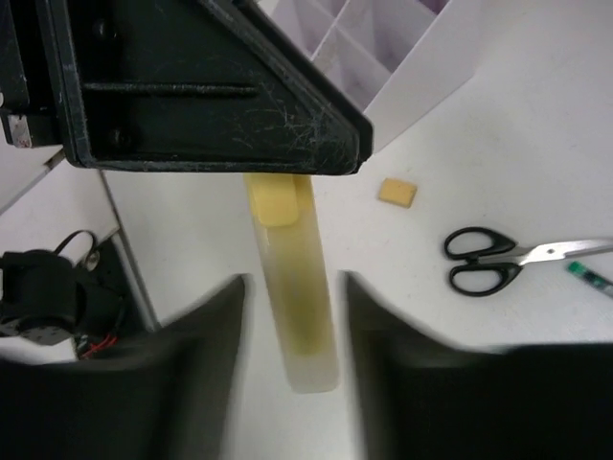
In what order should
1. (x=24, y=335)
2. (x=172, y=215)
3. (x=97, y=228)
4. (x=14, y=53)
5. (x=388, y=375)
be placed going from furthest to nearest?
(x=97, y=228)
(x=172, y=215)
(x=24, y=335)
(x=14, y=53)
(x=388, y=375)

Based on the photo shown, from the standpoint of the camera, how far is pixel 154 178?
1.738 feet

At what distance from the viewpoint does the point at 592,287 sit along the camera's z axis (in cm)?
30.5

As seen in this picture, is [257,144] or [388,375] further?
[257,144]

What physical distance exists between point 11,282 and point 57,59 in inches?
13.09

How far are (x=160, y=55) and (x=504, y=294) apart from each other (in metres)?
0.323

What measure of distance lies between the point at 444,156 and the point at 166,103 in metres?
0.326

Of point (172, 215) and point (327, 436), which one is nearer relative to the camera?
point (327, 436)

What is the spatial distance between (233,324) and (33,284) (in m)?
0.339

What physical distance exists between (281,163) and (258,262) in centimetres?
32.3

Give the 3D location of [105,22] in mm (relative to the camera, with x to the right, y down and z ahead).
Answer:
(-58, -60, 107)

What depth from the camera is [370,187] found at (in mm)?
405

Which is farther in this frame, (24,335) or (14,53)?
(24,335)

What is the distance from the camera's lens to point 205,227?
47.2 centimetres

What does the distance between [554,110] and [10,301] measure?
0.535 m

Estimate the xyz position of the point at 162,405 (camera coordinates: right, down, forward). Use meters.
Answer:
(-0.025, 0.030, 0.065)

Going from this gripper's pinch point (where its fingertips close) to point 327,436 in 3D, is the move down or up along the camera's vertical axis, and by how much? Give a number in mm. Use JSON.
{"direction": "down", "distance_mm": 170}

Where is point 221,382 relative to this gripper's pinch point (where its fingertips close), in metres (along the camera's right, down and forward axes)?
(-0.019, 0.023, -0.042)

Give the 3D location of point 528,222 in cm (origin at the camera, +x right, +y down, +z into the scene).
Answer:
(19.7, -0.9, 33.7)

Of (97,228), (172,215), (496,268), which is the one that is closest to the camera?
(496,268)

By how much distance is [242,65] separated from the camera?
0.355ft

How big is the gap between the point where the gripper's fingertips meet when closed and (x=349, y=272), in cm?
24.3

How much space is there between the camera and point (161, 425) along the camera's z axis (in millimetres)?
65

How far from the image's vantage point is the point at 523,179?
349 millimetres

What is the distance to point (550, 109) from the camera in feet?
1.174

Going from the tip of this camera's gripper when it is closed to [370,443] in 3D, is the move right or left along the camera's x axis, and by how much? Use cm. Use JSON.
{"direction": "right", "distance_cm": 2.0}

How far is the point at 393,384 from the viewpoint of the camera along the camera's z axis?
2.57 inches
